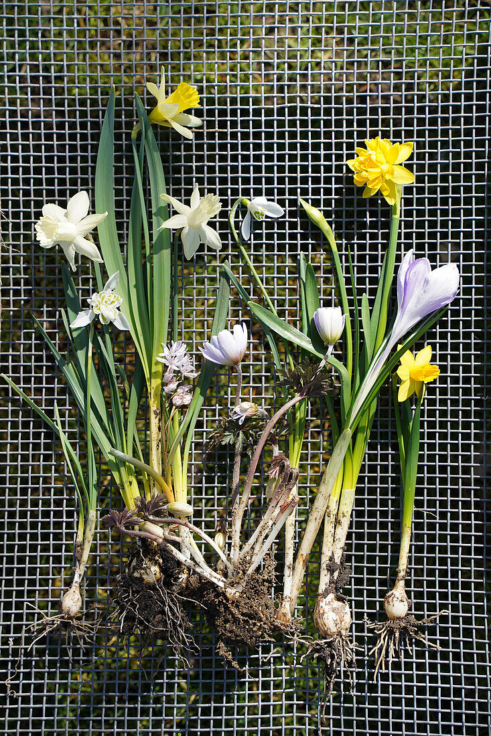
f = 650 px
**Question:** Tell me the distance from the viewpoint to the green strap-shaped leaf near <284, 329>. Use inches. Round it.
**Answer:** 14in

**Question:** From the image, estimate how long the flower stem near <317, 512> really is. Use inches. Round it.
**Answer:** 4in

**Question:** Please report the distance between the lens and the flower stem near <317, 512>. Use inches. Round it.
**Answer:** 14in

